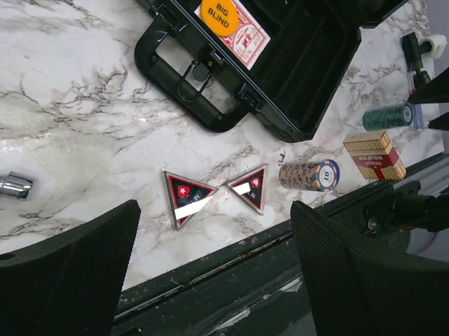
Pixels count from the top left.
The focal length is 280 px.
**Question:** Figure out the distance from the fingertips to the yellow button. Use a full sentence.
**Answer:** The distance from the fingertips to the yellow button is 256 mm.

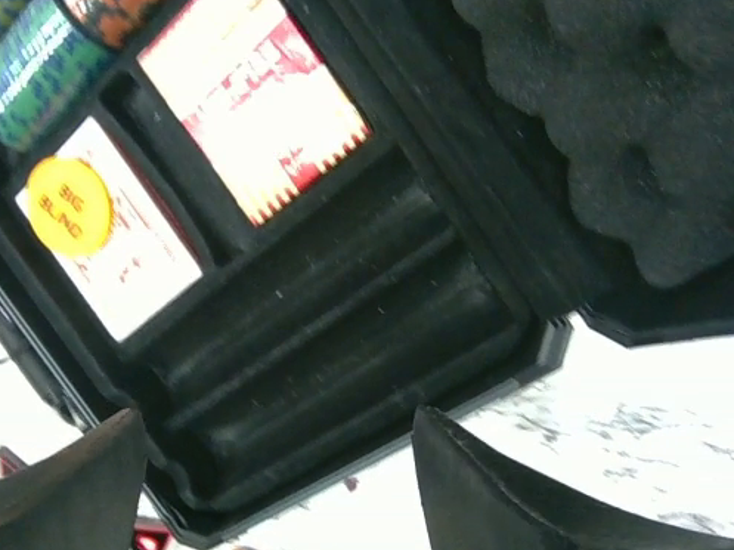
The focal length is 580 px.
**Question:** Figure out the distance from the fingertips to the yellow button. Use a full sentence.
**Answer:** The distance from the fingertips to the yellow button is 196 mm.

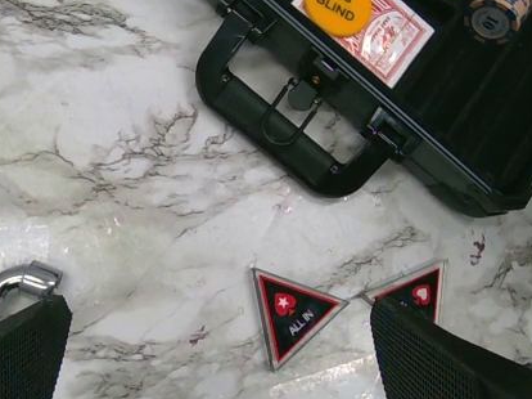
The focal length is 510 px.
**Question:** Figure out the distance from the fingertips to the case handle. Use a full sentence.
**Answer:** The distance from the fingertips to the case handle is 209 mm.

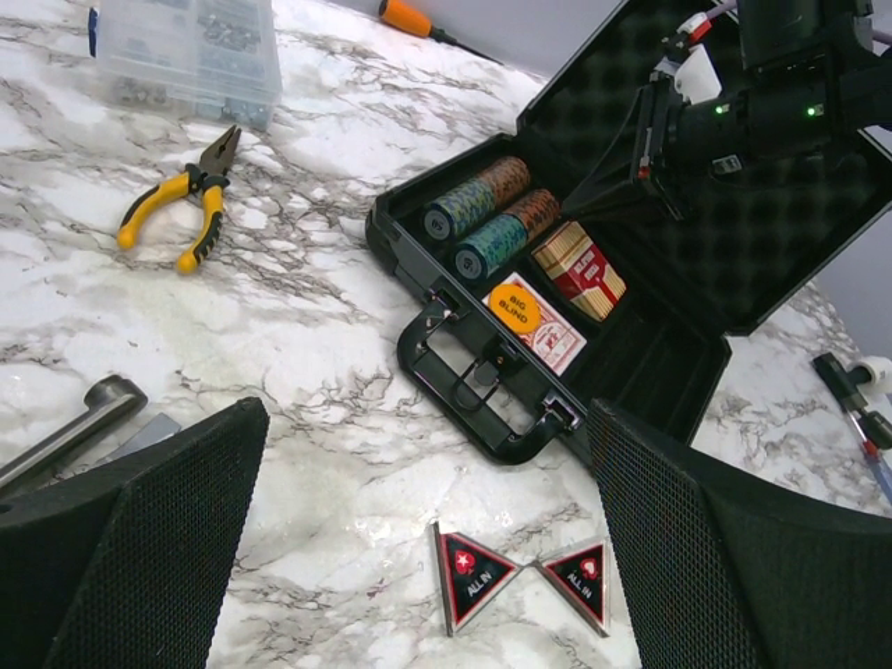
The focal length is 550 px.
**Question:** Figure out the distance from the fingertips to the yellow button. Use a full sentence.
**Answer:** The distance from the fingertips to the yellow button is 327 mm.

